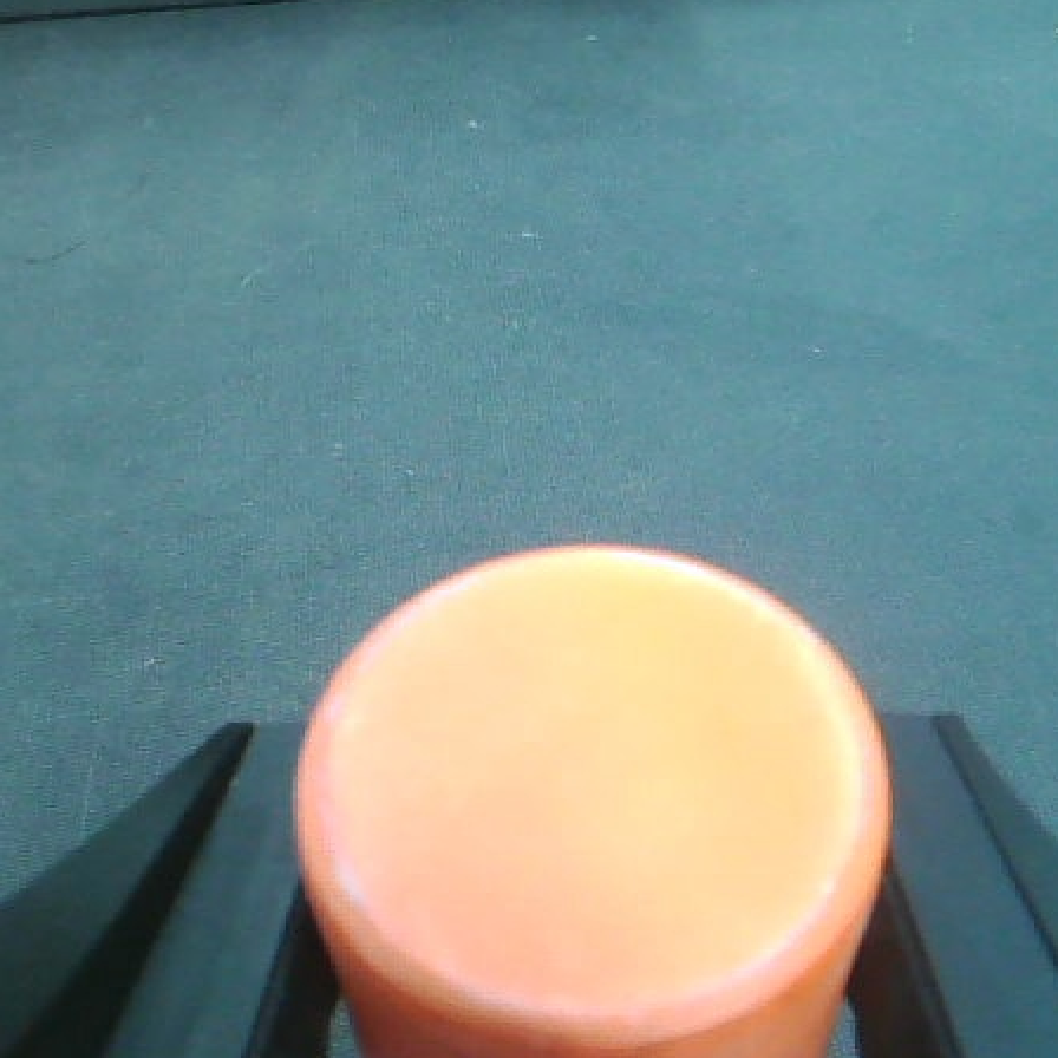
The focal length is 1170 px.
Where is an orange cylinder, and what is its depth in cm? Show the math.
Position in the image: (591, 785)
Opposite edges: (298, 813), (889, 813)
Apparent size = 889 - 298 = 591 px
True size: about 4.6 cm
Distance from the camera = focal length * true size / apparent size = 1170 * 4.6 / 591 = 9.1 cm
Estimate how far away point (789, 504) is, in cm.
51.3
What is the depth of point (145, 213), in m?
0.675
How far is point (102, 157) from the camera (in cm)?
71.7
